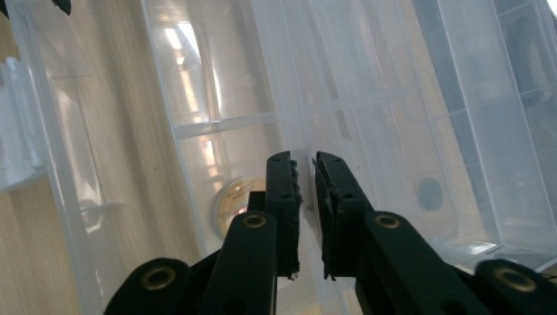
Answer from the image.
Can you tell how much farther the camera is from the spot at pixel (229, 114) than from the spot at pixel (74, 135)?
approx. 6.0 cm
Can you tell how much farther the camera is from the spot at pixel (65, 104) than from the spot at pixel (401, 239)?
approx. 17.3 cm
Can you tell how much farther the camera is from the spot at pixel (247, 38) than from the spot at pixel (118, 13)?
approx. 4.7 cm
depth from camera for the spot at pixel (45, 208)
approx. 22.9 cm
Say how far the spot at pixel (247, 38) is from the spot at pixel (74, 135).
approx. 19.5 cm
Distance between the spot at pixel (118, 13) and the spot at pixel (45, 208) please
approx. 18.6 cm
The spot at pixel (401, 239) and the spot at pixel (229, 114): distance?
approx. 25.4 cm
